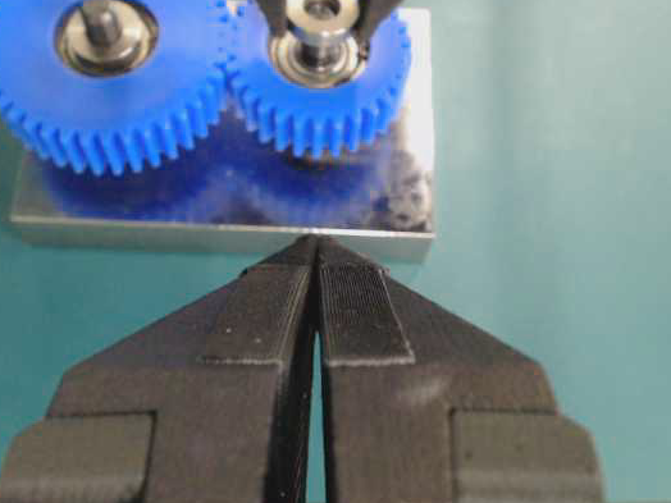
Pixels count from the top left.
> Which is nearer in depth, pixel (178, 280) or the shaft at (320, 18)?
The shaft at (320, 18).
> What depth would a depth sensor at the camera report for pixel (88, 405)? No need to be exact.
0.08 m.
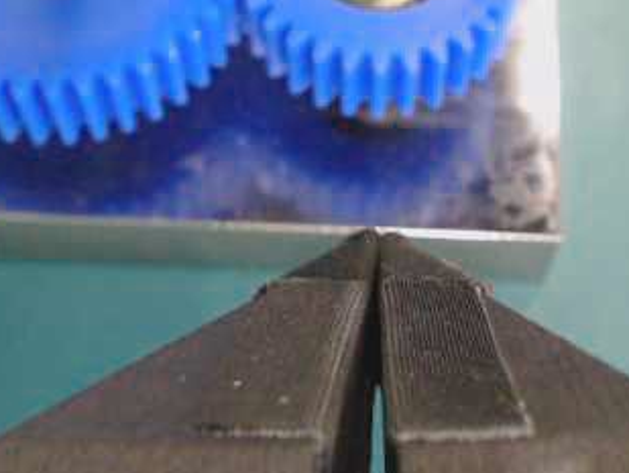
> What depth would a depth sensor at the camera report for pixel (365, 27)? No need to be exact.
0.26 m.
